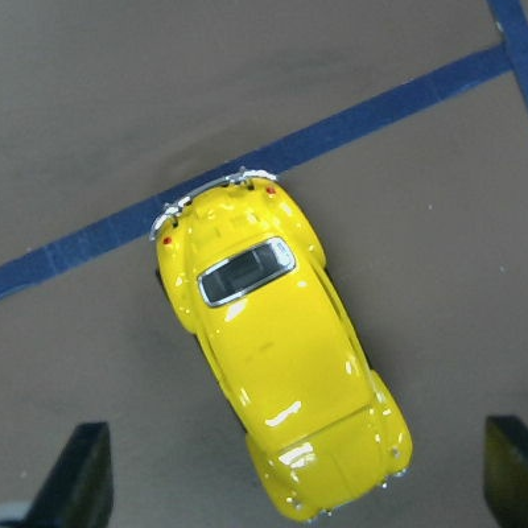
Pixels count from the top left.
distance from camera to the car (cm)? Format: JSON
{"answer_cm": 16.3}
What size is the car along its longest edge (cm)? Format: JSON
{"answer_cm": 10.2}
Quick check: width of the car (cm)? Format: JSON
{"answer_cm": 4.0}
